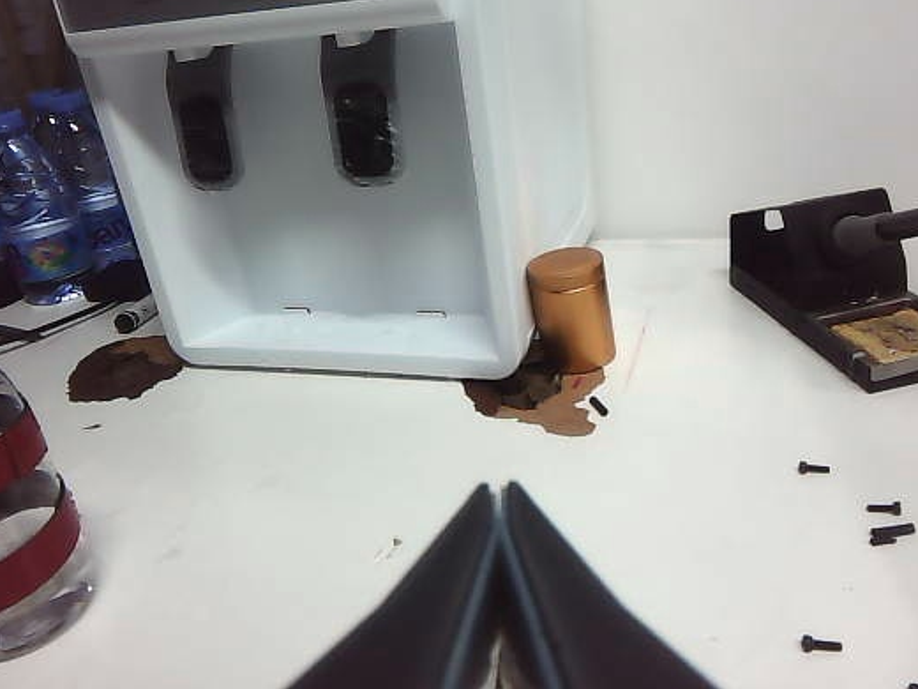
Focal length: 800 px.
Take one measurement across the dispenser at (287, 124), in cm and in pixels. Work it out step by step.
Actual size ≈ 33.1 cm
Endpoints: (101, 124), (588, 124)
Size in the image = 588 - 101 = 487 px
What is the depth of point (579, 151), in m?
0.605
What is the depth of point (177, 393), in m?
0.529
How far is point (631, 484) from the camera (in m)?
0.385
